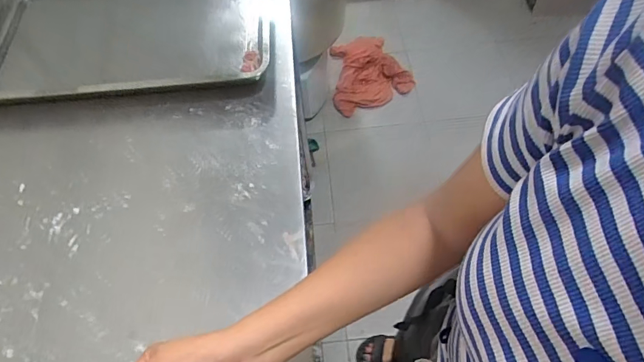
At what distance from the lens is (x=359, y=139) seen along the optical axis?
67.95 inches

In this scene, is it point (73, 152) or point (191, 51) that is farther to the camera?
point (191, 51)

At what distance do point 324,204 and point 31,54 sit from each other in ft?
3.173

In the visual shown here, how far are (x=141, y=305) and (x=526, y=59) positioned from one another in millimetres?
1904

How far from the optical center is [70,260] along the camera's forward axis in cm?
64.7

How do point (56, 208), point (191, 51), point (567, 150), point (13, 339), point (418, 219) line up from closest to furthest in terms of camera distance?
point (567, 150), point (418, 219), point (13, 339), point (56, 208), point (191, 51)

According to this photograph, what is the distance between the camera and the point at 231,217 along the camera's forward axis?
0.668 m

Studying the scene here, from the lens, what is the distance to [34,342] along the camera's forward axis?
1.934 ft

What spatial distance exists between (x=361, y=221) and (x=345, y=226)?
5.9cm

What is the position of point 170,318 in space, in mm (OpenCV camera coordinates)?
(-207, 188, 600)

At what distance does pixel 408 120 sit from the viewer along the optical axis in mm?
1767

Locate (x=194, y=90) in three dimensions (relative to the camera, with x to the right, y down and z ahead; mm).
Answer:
(-241, -170, 824)

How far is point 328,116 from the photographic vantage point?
1.752 m

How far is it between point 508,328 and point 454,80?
72.40 inches

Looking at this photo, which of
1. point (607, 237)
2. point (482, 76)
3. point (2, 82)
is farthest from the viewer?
point (482, 76)

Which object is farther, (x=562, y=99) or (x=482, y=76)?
(x=482, y=76)

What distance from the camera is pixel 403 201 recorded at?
159.1cm

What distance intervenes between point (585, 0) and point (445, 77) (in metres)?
0.572

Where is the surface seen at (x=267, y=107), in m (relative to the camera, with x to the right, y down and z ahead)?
(-0.096, -0.131, 0.775)

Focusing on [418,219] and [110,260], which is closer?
[418,219]

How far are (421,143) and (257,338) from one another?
4.725ft

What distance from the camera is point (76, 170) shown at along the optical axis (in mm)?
726

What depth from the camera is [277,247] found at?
63.6 centimetres
